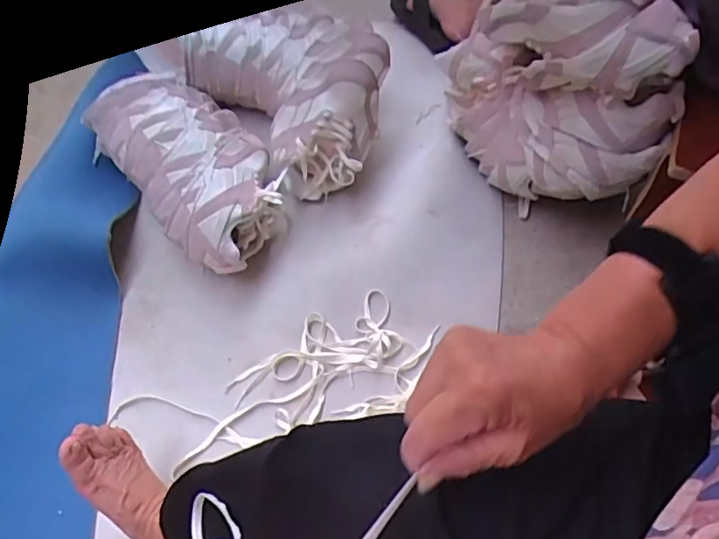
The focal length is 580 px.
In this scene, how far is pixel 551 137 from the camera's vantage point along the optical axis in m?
0.81

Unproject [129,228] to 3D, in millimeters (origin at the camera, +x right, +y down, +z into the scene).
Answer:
(-359, -64, 908)

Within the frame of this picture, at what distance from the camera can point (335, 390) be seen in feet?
2.64

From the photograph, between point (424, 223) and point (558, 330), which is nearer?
point (558, 330)

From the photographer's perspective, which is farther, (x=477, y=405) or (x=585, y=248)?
(x=585, y=248)

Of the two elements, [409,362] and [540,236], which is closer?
[409,362]

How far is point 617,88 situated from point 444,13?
22.26 inches

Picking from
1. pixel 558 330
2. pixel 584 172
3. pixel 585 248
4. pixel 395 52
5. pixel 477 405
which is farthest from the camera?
pixel 395 52

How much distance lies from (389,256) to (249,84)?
39.4 centimetres

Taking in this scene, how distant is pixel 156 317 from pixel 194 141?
0.897 feet

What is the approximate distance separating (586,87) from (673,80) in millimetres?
100

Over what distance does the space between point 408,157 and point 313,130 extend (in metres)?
0.19

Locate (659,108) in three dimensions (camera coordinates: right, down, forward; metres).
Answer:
(0.374, -0.201, 0.723)

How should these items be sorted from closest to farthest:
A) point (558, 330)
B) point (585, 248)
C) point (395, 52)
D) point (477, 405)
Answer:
point (477, 405) → point (558, 330) → point (585, 248) → point (395, 52)

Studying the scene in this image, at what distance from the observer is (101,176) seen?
3.185 feet

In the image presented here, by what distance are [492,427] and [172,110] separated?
808mm

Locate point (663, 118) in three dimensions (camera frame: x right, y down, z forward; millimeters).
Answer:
(381, -189, 728)

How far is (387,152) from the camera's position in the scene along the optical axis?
1019 millimetres

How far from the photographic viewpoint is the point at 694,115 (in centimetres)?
69.3

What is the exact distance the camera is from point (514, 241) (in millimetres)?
972

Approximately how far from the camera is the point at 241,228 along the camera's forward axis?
34.34 inches

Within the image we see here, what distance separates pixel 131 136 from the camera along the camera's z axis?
0.92 meters

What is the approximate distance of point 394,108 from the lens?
111.0cm
